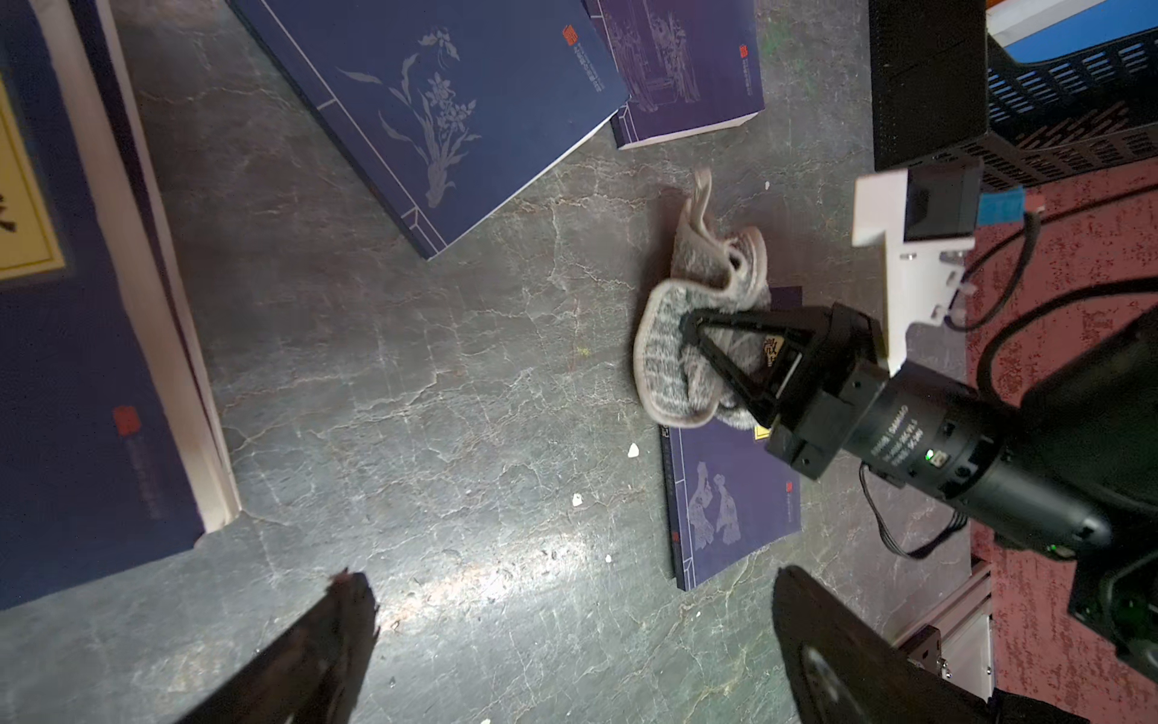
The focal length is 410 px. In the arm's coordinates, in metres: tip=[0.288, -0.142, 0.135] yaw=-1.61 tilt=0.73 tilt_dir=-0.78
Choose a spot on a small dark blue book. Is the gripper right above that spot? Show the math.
Small dark blue book: pixel (734, 501)
Going straight down, the gripper lands at: (443, 479)
Error right in the picture ≈ 0.209 m
Error up in the picture ≈ -0.040 m
Picture right, in the arm's axes = (cos(yaw), sin(yaw)) = (cos(-1.61), sin(-1.61)) = (-0.039, -0.999)
Picture up, in the arm's axes = (-sin(yaw), cos(yaw)) = (0.999, -0.039)
Move = error right * picture right + error up * picture up = 0.209 * (-0.039, -0.999) + (-0.040) * (0.999, -0.039) = (-0.048, -0.207) m
Target = tip + move = (0.288, -0.142) + (-0.048, -0.207) = (0.240, -0.349) m
Distance to move = sqrt((-0.048)^2 + (-0.207)^2) = 0.212 m
Lined up (within 0.02 m)? 0.212 >= 0.02, so no
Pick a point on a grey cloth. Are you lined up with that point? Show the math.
Grey cloth: pixel (673, 370)
Going straight down, the gripper lands at: (443, 479)
Error right in the picture ≈ 0.142 m
Error up in the picture ≈ 0.051 m
Picture right, in the arm's axes = (cos(yaw), sin(yaw)) = (cos(-1.61), sin(-1.61)) = (-0.039, -0.999)
Picture up, in the arm's axes = (-sin(yaw), cos(yaw)) = (0.999, -0.039)
Move = error right * picture right + error up * picture up = 0.142 * (-0.039, -0.999) + 0.051 * (0.999, -0.039) = (0.045, -0.144) m
Target = tip + move = (0.288, -0.142) + (0.045, -0.144) = (0.333, -0.286) m
Distance to move = sqrt(0.045^2 + (-0.144)^2) = 0.151 m
Lined up (within 0.02 m)? 0.151 >= 0.02, so no
